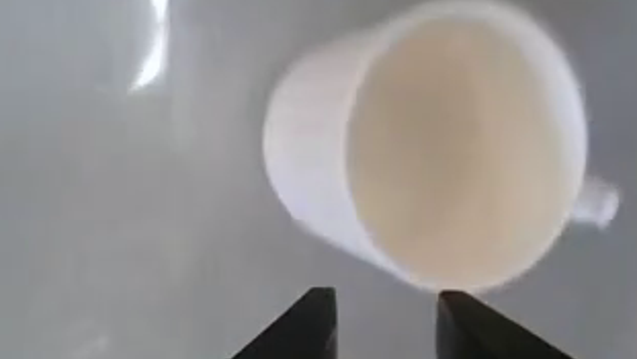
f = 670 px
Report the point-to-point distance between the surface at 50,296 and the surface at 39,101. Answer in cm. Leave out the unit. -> 7.0
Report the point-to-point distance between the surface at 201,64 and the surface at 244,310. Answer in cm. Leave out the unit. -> 9.9
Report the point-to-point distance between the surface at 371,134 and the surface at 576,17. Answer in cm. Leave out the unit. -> 12.2
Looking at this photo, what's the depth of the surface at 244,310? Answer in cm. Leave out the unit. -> 26.9
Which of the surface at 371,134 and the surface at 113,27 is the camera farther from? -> surface at 371,134
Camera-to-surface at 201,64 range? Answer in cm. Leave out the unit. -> 25.3
